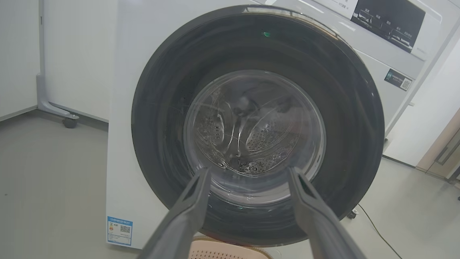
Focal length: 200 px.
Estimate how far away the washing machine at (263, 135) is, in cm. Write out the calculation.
Physical span ≈ 51.1 cm
Endpoints: (109, 124), (382, 144)
Span in pixels = √((382 − 109)² + (144 − 124)²) = 274 px
Depth = focal length × physical span / span in pixels = 200 × 51.1 / 274 = 37.3 cm
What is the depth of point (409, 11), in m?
0.34
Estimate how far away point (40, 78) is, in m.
0.89
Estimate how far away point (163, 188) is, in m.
0.42
